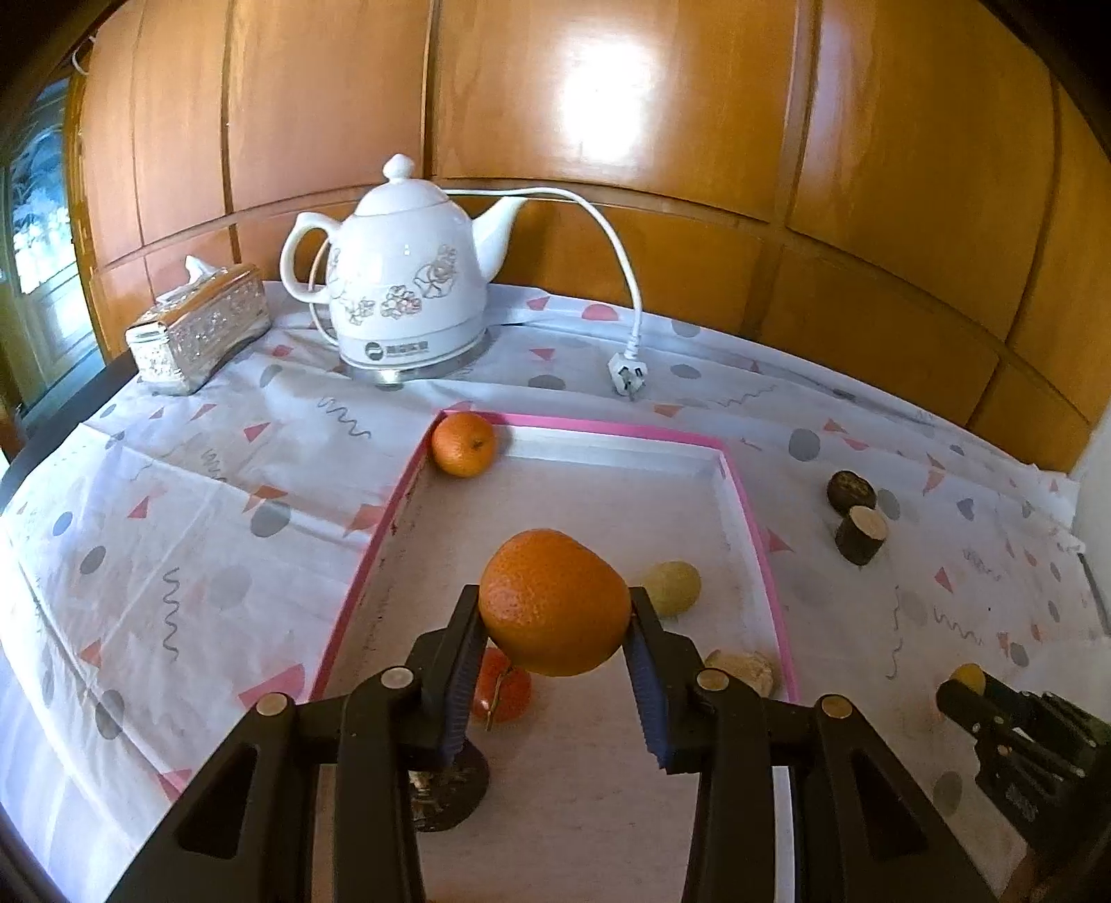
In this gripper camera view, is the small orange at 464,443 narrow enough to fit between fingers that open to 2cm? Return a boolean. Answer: false
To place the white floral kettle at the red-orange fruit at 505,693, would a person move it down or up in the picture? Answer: down
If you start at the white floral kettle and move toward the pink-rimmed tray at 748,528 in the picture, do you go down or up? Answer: down
